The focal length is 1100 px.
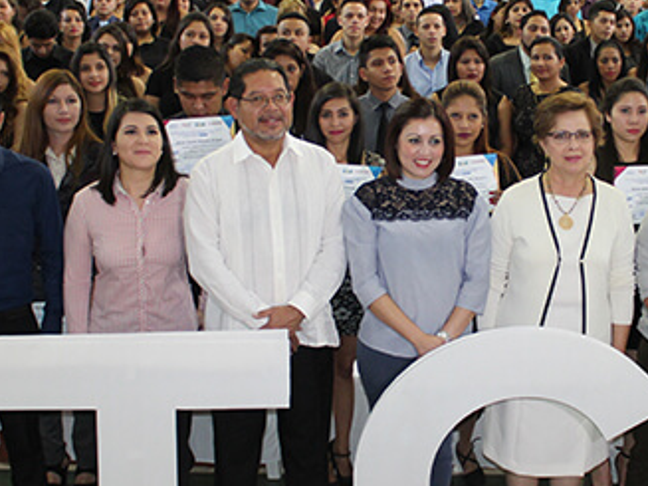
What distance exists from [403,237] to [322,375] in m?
0.63

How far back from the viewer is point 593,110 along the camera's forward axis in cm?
379

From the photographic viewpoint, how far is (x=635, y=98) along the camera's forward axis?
4520 mm

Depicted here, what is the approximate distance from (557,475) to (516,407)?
0.29 meters

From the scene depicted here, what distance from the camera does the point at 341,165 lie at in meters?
4.52

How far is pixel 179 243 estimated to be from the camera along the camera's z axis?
13.0 ft

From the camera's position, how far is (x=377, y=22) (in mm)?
7777

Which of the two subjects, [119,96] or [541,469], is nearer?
[541,469]

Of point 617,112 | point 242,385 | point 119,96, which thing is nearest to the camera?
point 242,385

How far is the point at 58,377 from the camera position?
3511 mm

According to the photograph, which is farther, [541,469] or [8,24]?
[8,24]

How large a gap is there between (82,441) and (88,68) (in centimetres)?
171

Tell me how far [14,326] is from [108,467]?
674mm

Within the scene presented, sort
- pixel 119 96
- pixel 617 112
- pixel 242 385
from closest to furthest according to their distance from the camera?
pixel 242 385 < pixel 617 112 < pixel 119 96

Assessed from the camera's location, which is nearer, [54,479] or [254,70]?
[254,70]

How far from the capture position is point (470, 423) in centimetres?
493

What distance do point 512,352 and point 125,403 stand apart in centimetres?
122

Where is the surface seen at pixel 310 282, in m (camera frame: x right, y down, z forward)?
(-0.04, 0.13, 3.83)

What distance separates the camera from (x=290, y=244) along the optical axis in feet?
12.6

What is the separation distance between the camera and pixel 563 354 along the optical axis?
134 inches

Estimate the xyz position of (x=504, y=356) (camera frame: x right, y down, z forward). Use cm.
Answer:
(57, 35, 342)

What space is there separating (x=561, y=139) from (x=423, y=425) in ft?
3.44

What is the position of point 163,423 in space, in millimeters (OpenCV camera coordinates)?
(-496, 562, 3553)
